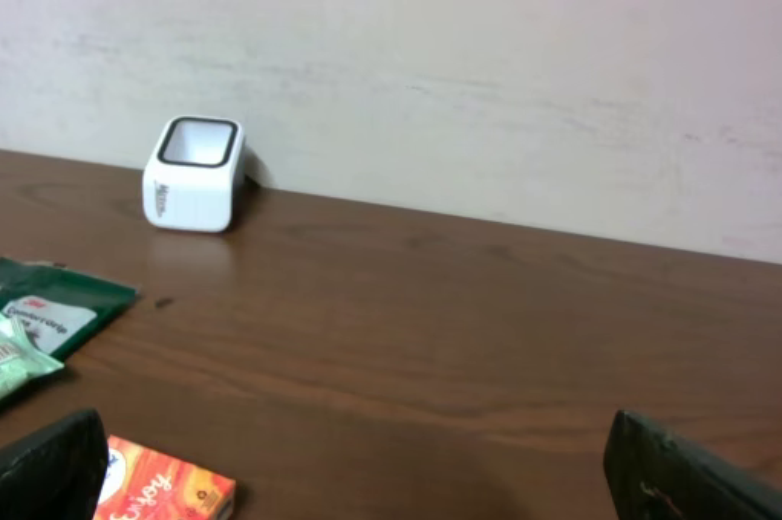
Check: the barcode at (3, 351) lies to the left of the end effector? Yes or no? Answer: yes
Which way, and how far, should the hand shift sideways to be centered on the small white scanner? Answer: 6 inches left, approximately.
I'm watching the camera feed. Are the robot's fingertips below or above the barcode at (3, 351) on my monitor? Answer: In the picture, the robot's fingertips are below the barcode at (3, 351).
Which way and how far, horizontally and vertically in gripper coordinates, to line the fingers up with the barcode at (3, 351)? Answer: Move 8 inches left and 4 inches down.
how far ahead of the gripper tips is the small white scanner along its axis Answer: Looks like 16 inches.
